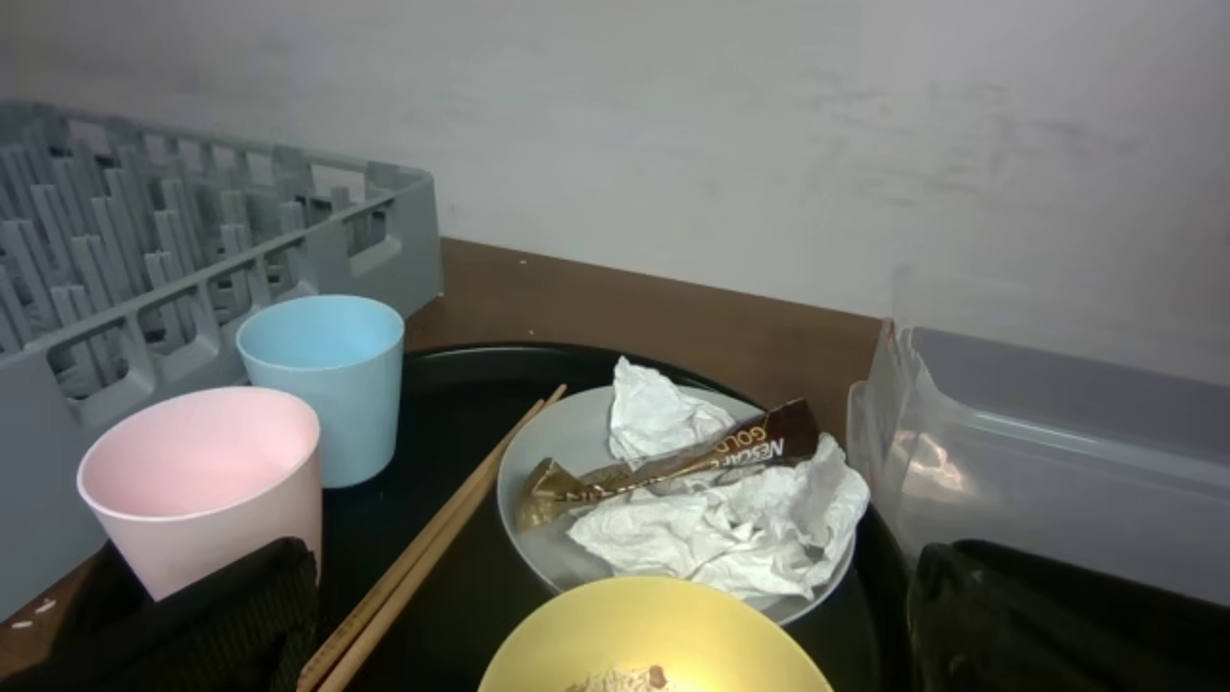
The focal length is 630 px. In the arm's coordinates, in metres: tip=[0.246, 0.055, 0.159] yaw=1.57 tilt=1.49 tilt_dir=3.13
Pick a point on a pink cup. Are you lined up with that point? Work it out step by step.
Pink cup: pixel (198, 479)
Spot straight below the gripper: below the picture
Gap right in the picture ≈ -0.160 m
Gap up in the picture ≈ 0.128 m
Picture right, in the arm's axes = (cos(yaw), sin(yaw)) = (cos(1.57), sin(1.57)) = (0.001, 1.000)
Picture up, in the arm's axes = (-sin(yaw), cos(yaw)) = (-1.000, 0.001)
Move = gap right · picture right + gap up · picture up = -0.160 · (0.001, 1.000) + 0.128 · (-1.000, 0.001) = (-0.128, -0.160) m
New position = tip + move = (0.246, 0.055) + (-0.128, -0.160) = (0.118, -0.105) m
Length of the move = √((-0.128)² + (-0.160)²) = 0.205 m
Lined up (within 0.02 m)? 0.205 ≥ 0.02, so no
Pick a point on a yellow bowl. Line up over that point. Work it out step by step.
Yellow bowl: pixel (654, 644)
Spot straight below the gripper: below the picture
Gap right in the picture ≈ 0.029 m
Gap up in the picture ≈ 0.087 m
Picture right, in the arm's axes = (cos(yaw), sin(yaw)) = (cos(1.57), sin(1.57)) = (0.001, 1.000)
Picture up, in the arm's axes = (-sin(yaw), cos(yaw)) = (-1.000, 0.001)
Move = gap right · picture right + gap up · picture up = 0.029 · (0.001, 1.000) + 0.087 · (-1.000, 0.001) = (-0.087, 0.029) m
New position = tip + move = (0.246, 0.055) + (-0.087, 0.029) = (0.159, 0.084) m
Length of the move = √((-0.087)² + 0.029²) = 0.092 m
Lined up to begin with (within 0.02 m)? 0.092 ≥ 0.02, so no
